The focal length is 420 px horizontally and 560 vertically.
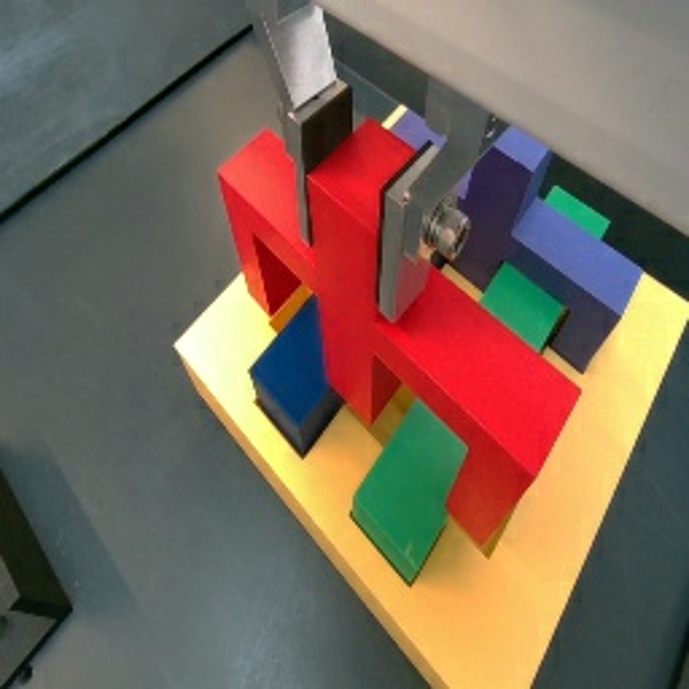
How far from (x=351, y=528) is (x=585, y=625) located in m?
0.149

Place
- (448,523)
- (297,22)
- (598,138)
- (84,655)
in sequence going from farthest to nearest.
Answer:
(84,655)
(448,523)
(297,22)
(598,138)

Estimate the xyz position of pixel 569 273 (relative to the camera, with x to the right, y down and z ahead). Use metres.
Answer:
(0.123, -0.028, 0.221)

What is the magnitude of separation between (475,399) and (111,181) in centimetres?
38.3

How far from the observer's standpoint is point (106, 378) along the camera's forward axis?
1.020ft

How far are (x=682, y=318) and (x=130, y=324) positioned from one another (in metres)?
0.382

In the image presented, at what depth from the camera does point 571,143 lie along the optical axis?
6.7 cm

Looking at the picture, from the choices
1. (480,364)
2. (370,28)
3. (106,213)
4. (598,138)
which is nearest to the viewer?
(598,138)

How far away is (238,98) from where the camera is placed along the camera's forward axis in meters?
0.432

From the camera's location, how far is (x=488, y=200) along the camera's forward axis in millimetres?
231

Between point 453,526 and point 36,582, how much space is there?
229mm

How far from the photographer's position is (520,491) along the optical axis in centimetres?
13.4

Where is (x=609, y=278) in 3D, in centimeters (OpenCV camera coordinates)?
(14.3, -2.6, 21.9)

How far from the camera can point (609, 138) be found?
63 mm

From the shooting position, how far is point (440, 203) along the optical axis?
0.111 m

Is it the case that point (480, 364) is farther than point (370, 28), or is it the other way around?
point (480, 364)

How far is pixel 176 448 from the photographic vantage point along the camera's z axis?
289 millimetres

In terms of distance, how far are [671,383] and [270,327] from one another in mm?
286

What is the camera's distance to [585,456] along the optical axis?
0.742ft

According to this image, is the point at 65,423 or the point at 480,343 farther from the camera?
the point at 65,423

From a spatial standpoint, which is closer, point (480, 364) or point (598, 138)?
point (598, 138)

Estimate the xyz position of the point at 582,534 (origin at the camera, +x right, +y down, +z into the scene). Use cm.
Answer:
(12.4, 7.2, 21.0)

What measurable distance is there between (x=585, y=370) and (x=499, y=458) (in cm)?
14.5
